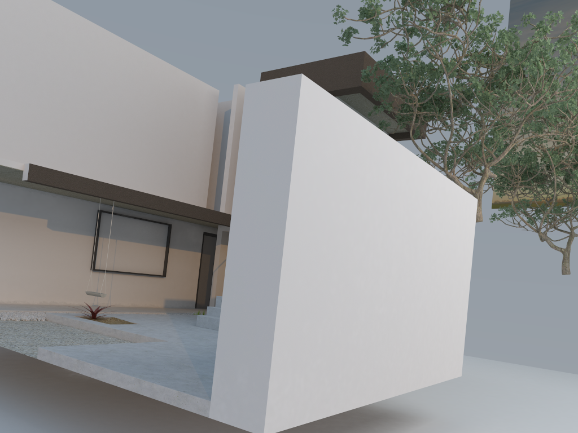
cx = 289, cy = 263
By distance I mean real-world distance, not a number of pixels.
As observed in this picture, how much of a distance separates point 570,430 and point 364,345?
4.53 meters

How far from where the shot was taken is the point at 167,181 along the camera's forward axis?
12008 millimetres

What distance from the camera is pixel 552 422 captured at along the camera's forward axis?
23.9ft

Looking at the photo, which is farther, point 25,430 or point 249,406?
point 25,430

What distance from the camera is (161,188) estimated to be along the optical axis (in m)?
11.9

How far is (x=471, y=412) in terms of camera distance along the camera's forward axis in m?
7.35

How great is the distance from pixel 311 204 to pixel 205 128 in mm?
10197

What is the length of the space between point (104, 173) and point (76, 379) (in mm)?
5265

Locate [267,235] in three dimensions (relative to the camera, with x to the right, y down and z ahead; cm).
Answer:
(-14, -19, 330)

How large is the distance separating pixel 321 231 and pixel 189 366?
6.47 ft

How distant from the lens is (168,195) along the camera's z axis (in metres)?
12.1

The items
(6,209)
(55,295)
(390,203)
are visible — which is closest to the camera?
(390,203)

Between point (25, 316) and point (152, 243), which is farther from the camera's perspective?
point (152, 243)

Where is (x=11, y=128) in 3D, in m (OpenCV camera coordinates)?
(-5.04, -2.46, 9.03)

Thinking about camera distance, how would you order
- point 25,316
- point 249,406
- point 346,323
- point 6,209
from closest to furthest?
point 249,406 → point 346,323 → point 25,316 → point 6,209

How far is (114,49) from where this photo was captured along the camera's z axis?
1062cm

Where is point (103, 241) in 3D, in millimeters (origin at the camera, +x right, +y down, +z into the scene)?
(-3982, -471, 10669)

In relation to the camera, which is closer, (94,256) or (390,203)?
(390,203)

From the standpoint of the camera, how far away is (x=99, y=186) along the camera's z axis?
8368mm

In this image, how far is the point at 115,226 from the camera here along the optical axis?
10904mm

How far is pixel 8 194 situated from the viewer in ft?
29.8

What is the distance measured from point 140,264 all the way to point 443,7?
26.4 feet

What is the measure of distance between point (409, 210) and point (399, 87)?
5.13m
